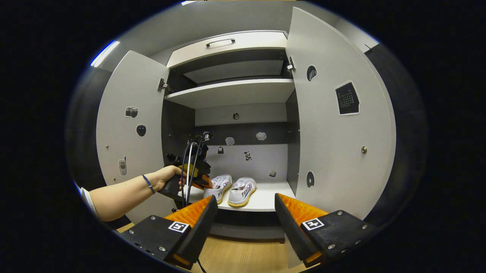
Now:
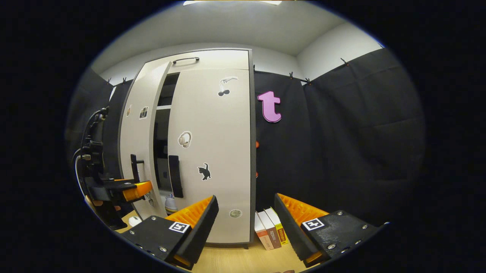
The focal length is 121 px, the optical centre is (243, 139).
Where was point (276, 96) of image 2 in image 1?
hidden
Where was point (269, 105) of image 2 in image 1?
hidden
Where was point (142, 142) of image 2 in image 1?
moved
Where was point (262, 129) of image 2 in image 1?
hidden
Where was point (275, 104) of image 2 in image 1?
hidden
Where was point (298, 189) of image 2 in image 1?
hidden
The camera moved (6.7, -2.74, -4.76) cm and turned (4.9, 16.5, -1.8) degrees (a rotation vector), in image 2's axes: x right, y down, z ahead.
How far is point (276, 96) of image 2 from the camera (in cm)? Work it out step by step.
Match in image 1: hidden, so can't triangulate
Depth ≈ 87.1 cm
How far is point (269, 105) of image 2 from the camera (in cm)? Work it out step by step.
Match in image 1: hidden, so can't triangulate
Depth ≈ 83.7 cm
